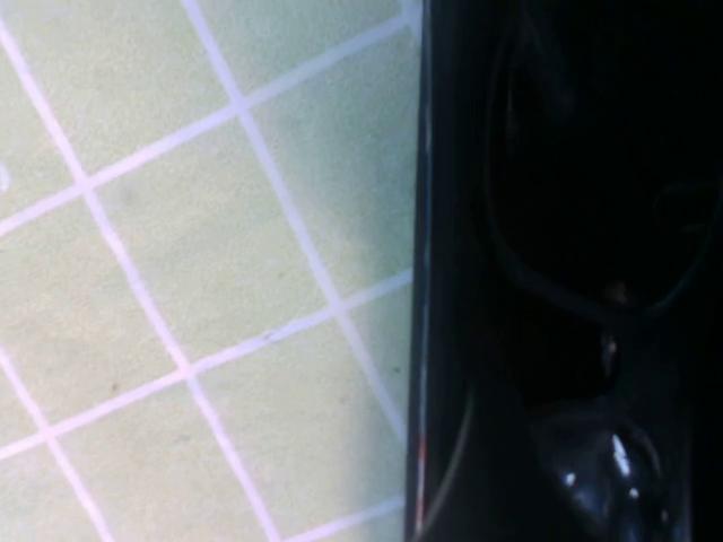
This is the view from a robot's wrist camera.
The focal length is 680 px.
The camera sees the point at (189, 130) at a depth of 0.15 meters.
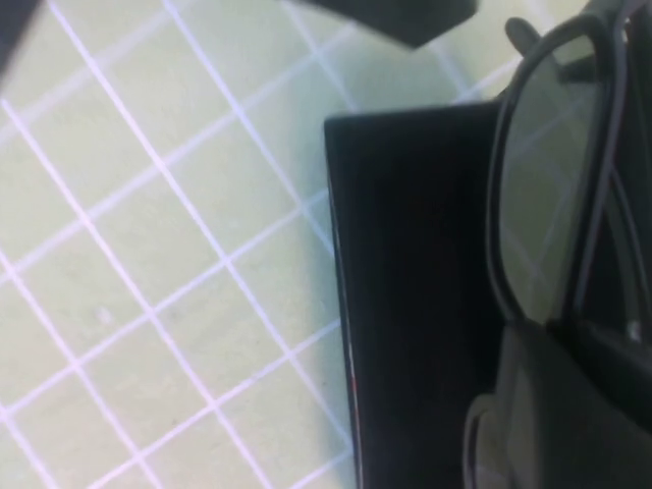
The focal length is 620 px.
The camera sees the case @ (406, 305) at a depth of 0.24 meters.
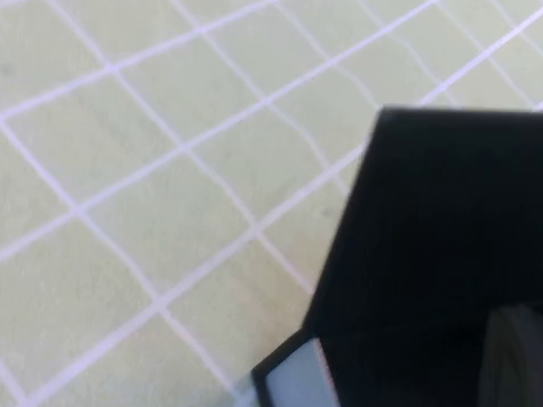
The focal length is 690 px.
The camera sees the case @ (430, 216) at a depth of 0.18 meters.
